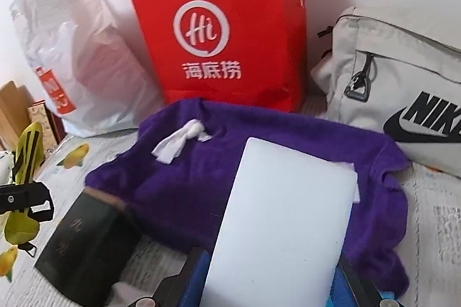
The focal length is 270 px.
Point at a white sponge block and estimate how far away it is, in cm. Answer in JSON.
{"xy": [284, 238], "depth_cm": 10.1}
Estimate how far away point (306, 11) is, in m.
0.361
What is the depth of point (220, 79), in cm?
35.7
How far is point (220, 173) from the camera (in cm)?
33.6
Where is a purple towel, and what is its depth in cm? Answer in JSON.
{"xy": [233, 126], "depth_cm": 38.8}
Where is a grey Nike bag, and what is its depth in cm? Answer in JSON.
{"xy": [434, 100], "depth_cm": 25.6}
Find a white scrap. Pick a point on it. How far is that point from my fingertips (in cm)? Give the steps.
Where the fingertips would meet: pixel (269, 259), depth: about 12.9 cm
White scrap: pixel (180, 143), depth: about 36.1 cm
Forward = object depth - fingertip depth = 36.1 - 12.9 = 23.2 cm
Right of the fingertips: about -12.5 cm
Down from the fingertips: about -9.7 cm
Straight-line distance = sqrt(forward^2 + right^2 + down^2) = sqrt(23.2^2 + (-12.5)^2 + (-9.7)^2) = 28.1 cm
